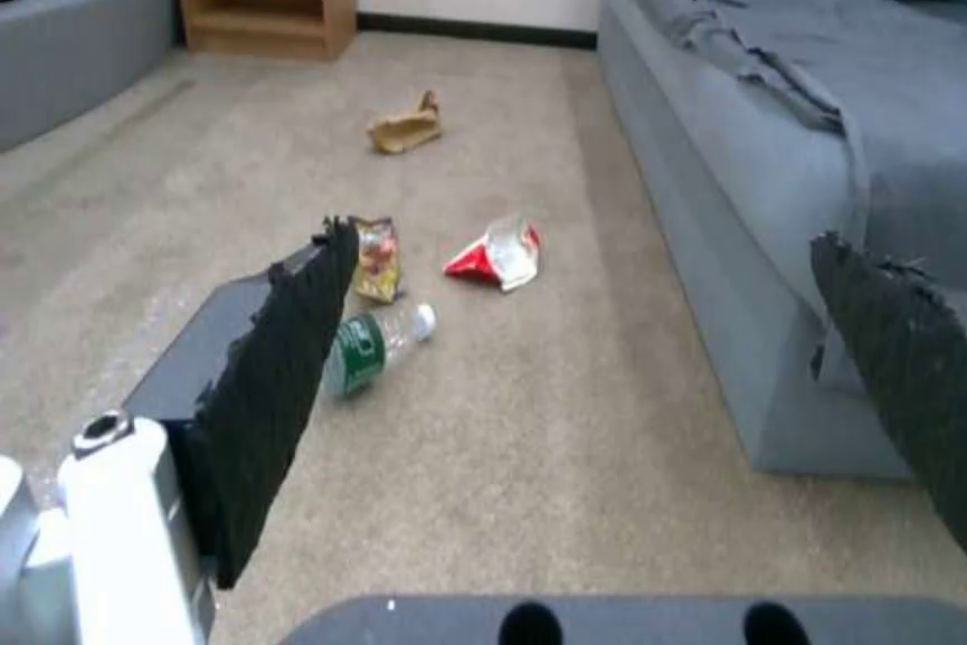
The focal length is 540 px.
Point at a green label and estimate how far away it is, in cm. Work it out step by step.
Location: (359, 335)
Edges: (344, 354), (385, 350)
Apparent span = sqrt((385 - 344)^2 + (354 - 350)^2) = 41 px
Real span ≈ 4.7 cm
Depth = focal length * real span / apparent span = 540 * 4.7 / 41 = 61.9 cm
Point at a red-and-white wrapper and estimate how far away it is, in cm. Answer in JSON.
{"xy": [504, 257], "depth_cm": 85.8}
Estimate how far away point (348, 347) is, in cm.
61.1
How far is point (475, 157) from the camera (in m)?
1.182
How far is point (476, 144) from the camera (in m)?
1.233
